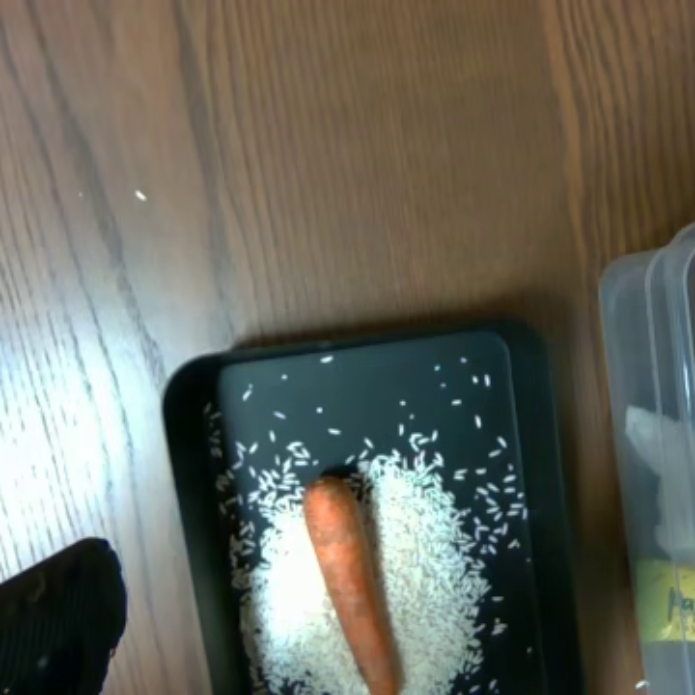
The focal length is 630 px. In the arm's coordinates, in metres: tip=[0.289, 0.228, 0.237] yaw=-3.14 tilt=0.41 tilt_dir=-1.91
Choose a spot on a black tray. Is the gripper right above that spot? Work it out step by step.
Black tray: at (350, 377)
Spot straight below the gripper: (340, 377)
Gap right in the picture ≈ 0.005 m
Gap up in the picture ≈ 0.000 m
Picture right, in the arm's axes = (cos(yaw), sin(yaw)) = (cos(-3.14), sin(-3.14)) = (-1.000, -0.002)
Picture up, in the arm's axes = (-sin(yaw), cos(yaw)) = (0.002, -1.000)
Move = gap right × picture right + gap up × picture up = 0.005 × (-1.000, -0.002) + 0.000 × (0.002, -1.000) = (-0.005, 0.000) m
New position = tip + move = (0.289, 0.228) + (-0.005, 0.000) = (0.284, 0.228) m
Length of the move = √((-0.005)² + 0.000²) = 0.005 m
Lined up (within 0.02 m)? 0.005 < 0.02, so yes
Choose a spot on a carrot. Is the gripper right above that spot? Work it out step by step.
Carrot: at (336, 531)
Spot straight below the gripper: (340, 377)
Gap right in the picture ≈ -0.002 m
Gap up in the picture ≈ -0.076 m
Picture right, in the arm's axes = (cos(yaw), sin(yaw)) = (cos(-3.14), sin(-3.14)) = (-1.000, -0.002)
Picture up, in the arm's axes = (-sin(yaw), cos(yaw)) = (0.002, -1.000)
Move = gap right × picture right + gap up × picture up = -0.002 × (-1.000, -0.002) + (-0.076) × (0.002, -1.000) = (0.002, 0.076) m
New position = tip + move = (0.289, 0.228) + (0.002, 0.076) = (0.291, 0.304) m
Length of the move = √(0.002² + 0.076²) = 0.076 m
Lined up (within 0.02 m)? 0.076 ≥ 0.02, so no
